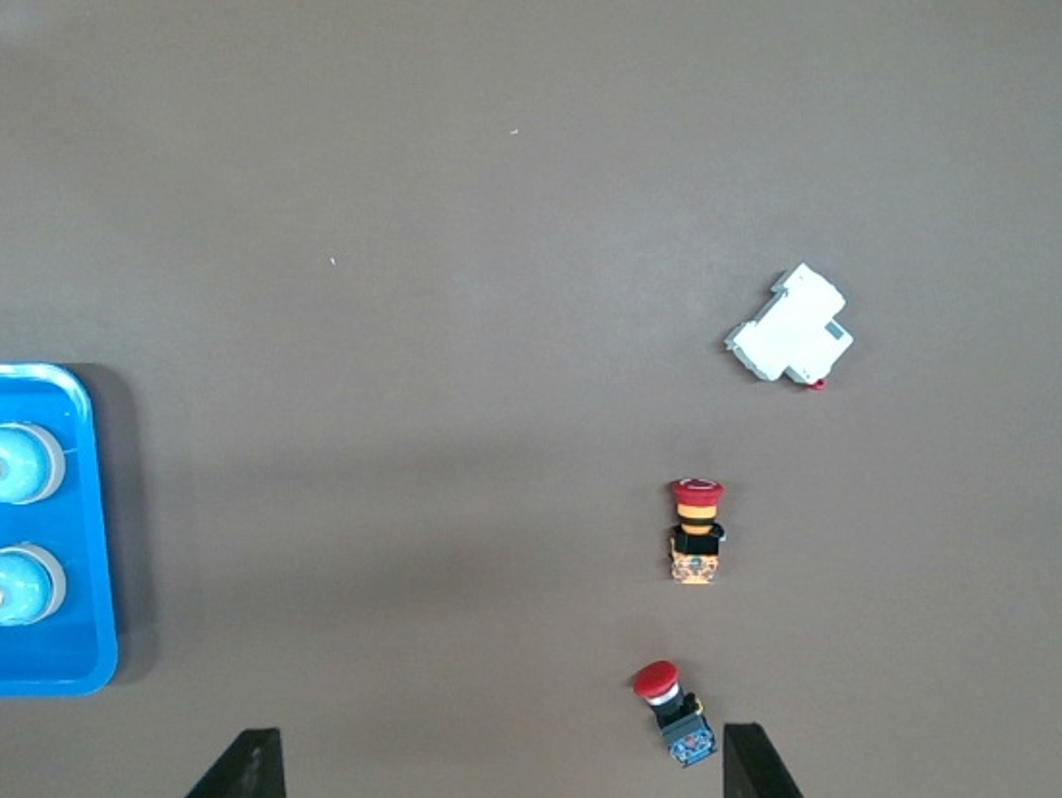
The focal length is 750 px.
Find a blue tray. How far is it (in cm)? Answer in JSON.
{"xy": [66, 655], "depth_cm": 61.0}
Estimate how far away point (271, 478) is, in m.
0.594
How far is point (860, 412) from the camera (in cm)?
57.8
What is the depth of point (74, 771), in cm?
63.6
